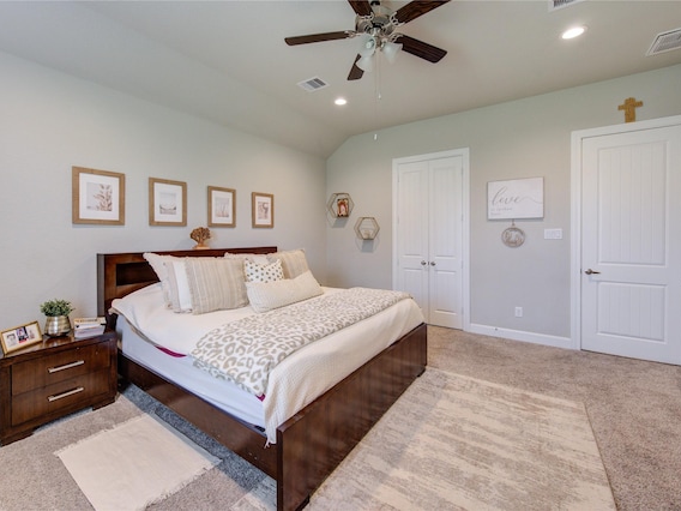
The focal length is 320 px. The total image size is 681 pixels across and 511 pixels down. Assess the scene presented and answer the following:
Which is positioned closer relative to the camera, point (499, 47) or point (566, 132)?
point (499, 47)

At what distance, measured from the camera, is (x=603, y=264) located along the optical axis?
3.55 metres

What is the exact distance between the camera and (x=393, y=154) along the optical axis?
470cm

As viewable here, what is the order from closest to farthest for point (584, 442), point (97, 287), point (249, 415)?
point (249, 415)
point (584, 442)
point (97, 287)

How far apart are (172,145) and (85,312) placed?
68.0 inches

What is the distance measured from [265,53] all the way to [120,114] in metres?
1.38

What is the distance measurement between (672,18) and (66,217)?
4769mm

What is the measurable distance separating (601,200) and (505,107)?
1.47m

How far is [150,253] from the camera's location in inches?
110

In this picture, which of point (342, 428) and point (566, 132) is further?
point (566, 132)

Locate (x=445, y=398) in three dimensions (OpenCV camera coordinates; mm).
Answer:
(803, 1106, 2546)

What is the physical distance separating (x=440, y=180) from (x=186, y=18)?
3.30 meters

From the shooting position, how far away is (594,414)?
237 cm

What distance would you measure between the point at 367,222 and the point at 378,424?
321cm

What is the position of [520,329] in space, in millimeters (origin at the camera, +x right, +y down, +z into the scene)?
(2132, 875, 3966)

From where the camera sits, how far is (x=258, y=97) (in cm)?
347

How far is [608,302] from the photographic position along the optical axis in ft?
11.6

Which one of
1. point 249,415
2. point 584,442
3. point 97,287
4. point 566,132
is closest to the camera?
point 249,415

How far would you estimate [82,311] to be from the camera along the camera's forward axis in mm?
2552

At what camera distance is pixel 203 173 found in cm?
345

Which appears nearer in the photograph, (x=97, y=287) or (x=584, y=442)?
(x=584, y=442)

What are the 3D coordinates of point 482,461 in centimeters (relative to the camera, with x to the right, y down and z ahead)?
(79, 115, 186)

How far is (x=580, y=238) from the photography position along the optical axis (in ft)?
11.9
